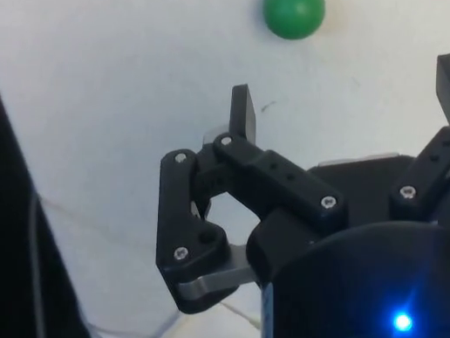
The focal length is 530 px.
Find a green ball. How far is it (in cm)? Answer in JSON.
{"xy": [293, 1], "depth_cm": 35.6}
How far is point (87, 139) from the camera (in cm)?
48.6
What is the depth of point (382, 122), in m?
0.458
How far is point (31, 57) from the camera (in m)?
0.436
